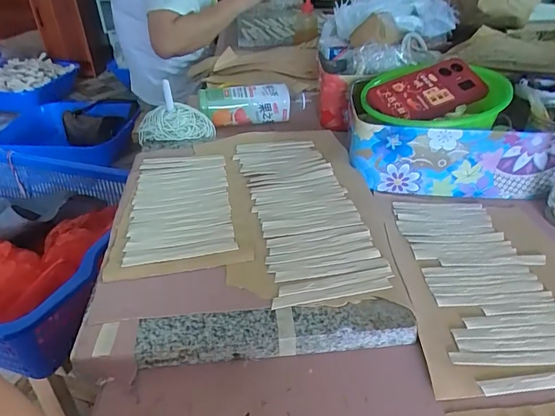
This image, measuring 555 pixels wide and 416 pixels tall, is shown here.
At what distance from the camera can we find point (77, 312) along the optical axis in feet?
1.91

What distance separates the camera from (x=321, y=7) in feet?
4.69

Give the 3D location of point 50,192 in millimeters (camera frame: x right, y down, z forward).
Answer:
(-489, -33, 922)

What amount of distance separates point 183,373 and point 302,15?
1010 mm

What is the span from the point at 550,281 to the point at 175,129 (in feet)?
1.75

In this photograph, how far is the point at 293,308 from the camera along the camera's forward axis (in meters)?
0.39

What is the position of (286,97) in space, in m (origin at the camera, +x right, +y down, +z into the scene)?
(0.016, -0.195, 0.749)

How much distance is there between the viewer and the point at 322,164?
58.6 cm

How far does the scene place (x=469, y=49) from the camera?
0.75 m

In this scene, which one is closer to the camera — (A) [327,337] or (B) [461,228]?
(A) [327,337]

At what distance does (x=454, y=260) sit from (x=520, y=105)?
33.8 cm

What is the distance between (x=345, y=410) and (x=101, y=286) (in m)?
0.26

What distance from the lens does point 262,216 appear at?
19.77 inches

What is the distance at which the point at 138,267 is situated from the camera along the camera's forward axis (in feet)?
1.42

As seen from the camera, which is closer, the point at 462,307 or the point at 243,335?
the point at 243,335

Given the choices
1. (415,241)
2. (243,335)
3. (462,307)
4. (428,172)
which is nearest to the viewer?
(243,335)

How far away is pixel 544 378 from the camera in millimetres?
358

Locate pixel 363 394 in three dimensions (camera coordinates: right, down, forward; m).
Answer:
(0.070, 0.154, 0.350)

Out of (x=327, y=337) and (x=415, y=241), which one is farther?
(x=415, y=241)

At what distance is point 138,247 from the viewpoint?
1.496ft

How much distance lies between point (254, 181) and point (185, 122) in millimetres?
185

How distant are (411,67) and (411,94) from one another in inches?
4.27

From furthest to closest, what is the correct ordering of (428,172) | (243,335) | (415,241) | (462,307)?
(428,172), (415,241), (462,307), (243,335)
